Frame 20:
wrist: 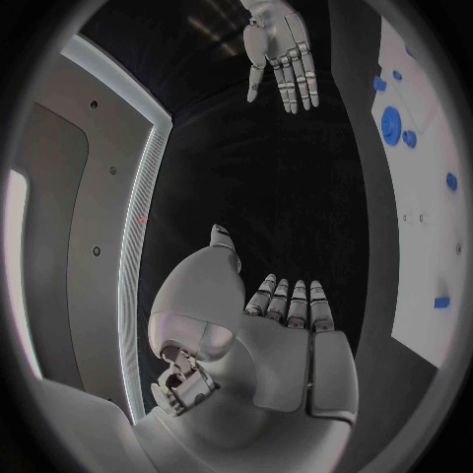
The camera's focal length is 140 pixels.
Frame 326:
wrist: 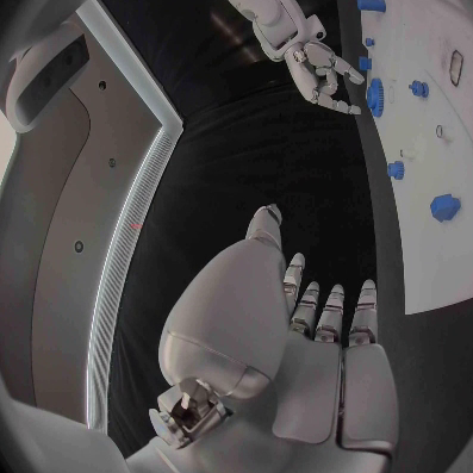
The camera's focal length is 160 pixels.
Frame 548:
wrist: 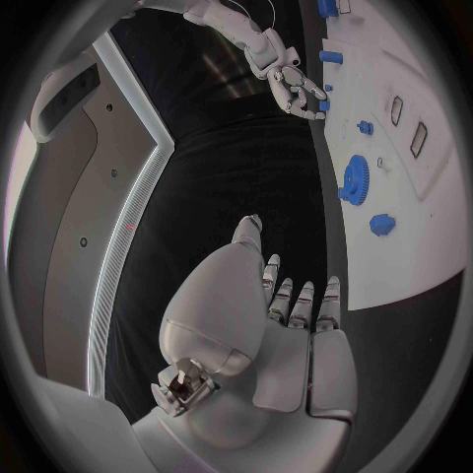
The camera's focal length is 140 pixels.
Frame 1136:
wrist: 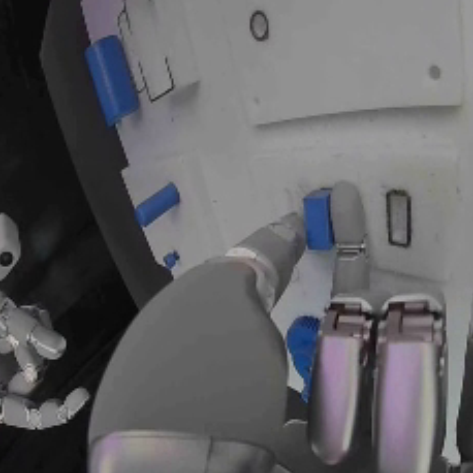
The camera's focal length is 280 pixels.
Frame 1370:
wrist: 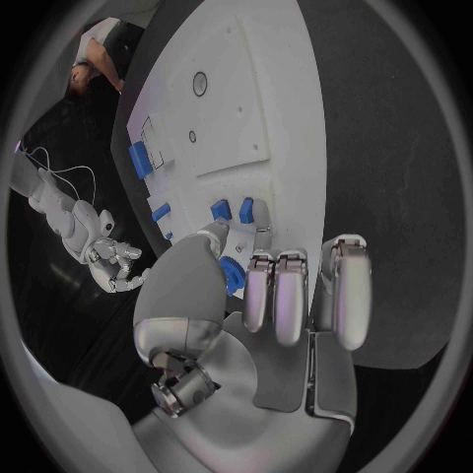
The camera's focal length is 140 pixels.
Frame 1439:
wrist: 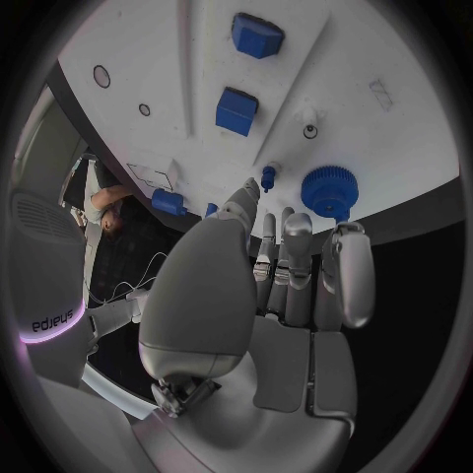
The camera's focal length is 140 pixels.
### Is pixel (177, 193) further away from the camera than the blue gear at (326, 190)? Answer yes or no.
Yes

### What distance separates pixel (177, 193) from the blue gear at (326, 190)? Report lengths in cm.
23.5

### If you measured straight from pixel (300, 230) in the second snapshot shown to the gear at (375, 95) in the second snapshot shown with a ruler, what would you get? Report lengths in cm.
44.8

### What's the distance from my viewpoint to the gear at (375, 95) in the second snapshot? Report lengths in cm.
16.7

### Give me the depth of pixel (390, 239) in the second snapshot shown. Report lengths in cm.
18.1

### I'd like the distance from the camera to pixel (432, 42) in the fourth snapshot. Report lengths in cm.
7.2

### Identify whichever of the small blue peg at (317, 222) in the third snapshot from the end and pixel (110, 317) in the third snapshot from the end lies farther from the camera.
pixel (110, 317) in the third snapshot from the end

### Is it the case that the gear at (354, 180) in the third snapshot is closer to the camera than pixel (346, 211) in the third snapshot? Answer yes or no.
Yes

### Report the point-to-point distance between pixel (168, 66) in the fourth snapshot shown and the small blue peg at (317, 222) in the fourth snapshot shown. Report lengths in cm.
11.8

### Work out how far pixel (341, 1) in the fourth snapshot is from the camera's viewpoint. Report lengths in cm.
9.0

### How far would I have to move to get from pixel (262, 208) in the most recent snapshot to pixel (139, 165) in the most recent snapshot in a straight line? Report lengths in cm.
18.1

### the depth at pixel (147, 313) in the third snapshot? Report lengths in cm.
75.7

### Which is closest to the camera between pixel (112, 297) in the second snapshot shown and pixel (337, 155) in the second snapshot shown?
pixel (337, 155) in the second snapshot shown

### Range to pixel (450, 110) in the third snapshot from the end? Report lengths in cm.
8.1

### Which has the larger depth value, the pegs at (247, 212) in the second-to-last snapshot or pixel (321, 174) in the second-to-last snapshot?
pegs at (247, 212) in the second-to-last snapshot

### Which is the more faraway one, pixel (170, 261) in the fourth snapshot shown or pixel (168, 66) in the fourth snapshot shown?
pixel (170, 261) in the fourth snapshot shown

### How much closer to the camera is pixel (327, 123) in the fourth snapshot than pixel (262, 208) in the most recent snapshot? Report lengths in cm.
7.8

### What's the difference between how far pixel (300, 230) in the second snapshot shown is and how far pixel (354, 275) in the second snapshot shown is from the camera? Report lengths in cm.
16.0

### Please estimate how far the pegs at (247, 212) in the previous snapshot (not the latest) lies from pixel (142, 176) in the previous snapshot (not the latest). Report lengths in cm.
23.3

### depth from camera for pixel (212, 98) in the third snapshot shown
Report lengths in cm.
106.8

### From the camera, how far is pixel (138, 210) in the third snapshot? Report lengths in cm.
126.7

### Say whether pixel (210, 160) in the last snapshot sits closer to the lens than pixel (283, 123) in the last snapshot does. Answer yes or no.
No

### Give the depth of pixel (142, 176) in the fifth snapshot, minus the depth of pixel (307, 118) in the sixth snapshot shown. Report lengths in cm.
14.6

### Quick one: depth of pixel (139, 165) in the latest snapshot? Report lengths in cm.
13.3

